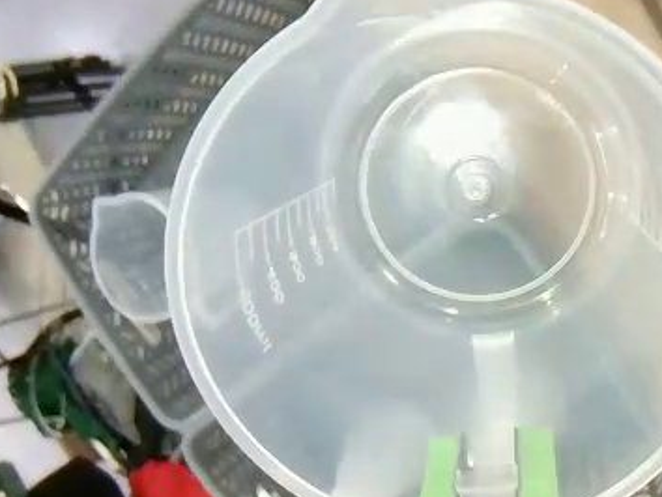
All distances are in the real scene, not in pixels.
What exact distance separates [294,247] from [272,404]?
3.8 centimetres

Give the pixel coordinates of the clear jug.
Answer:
(457,255)

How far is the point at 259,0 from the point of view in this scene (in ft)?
1.54

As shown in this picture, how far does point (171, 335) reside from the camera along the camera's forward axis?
22.03 inches

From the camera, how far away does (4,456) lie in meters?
2.04

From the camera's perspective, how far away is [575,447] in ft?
0.41

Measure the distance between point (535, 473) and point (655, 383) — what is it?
0.095 feet

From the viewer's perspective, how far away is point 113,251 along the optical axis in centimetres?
52.2

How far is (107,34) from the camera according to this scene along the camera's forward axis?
1.72 meters

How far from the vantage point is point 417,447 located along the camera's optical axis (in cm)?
13.7

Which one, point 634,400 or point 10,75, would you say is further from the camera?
point 10,75

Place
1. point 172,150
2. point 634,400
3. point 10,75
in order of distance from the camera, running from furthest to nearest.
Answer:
point 10,75, point 172,150, point 634,400

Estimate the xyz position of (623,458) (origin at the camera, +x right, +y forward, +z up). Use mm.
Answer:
(52, 109, -38)

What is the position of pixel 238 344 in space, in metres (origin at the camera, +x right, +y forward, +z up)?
(-0.018, 0.129, -0.018)

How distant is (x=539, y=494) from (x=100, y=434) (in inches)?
70.28

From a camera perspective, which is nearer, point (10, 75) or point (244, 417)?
point (244, 417)

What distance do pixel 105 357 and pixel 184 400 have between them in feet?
4.03

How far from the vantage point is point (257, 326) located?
13.6 centimetres
